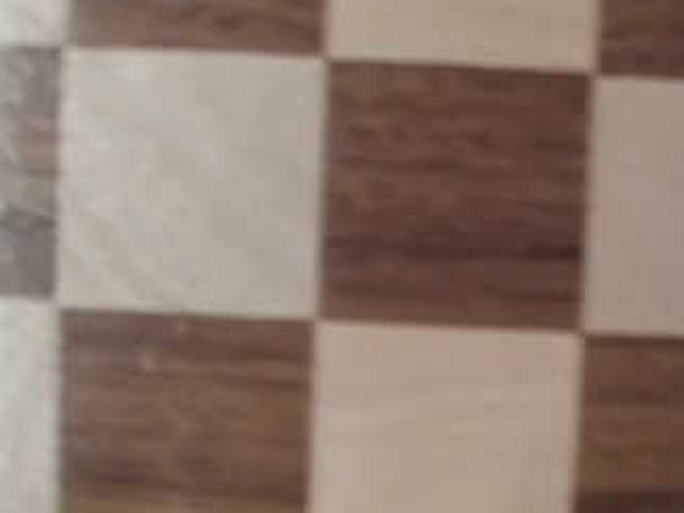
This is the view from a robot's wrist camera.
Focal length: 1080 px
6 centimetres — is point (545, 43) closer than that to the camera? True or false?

false

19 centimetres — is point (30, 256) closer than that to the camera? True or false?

true

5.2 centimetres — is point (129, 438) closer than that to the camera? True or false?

false

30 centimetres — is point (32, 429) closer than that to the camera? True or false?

true

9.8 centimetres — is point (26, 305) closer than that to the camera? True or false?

false

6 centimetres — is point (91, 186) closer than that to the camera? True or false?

false

